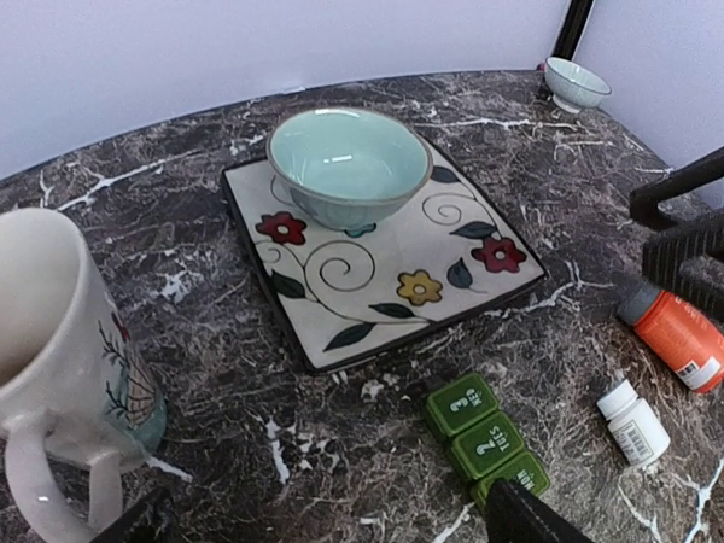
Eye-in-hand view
If this photo were printed on clear film and viewed from the back, would the cream mug at 52,377 be on the left or right of the orange bottle at 673,328? Answer: right
In a horizontally flipped copy of this photo, which side would the cream mug at 52,377 be on compared with the orange bottle at 673,328, right or left? Answer: right
A helper must lay a rope straight from the camera to one object. Which requires the shortest rope, the orange bottle at 673,328 or the cream mug at 52,377? Answer: the cream mug
In a depth map from this camera where larger values mean farther, would the cream mug at 52,377 have a smaller value than the orange bottle at 673,328? Answer: yes
